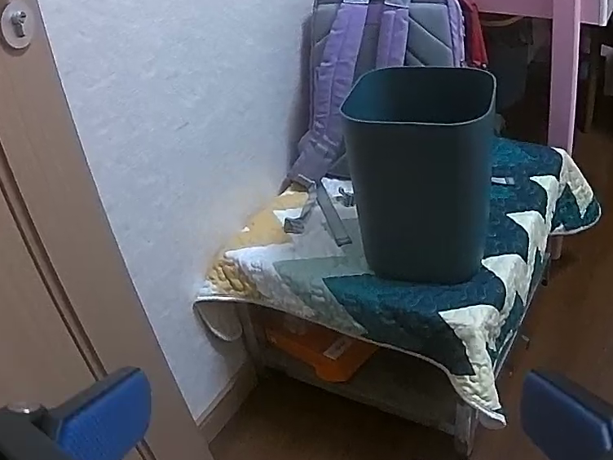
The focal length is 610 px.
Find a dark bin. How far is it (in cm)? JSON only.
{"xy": [417, 126], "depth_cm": 78.0}
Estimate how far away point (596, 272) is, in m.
1.459
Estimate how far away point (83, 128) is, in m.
0.784
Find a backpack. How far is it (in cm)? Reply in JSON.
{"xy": [377, 16], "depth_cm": 107.6}
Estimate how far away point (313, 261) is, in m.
1.028
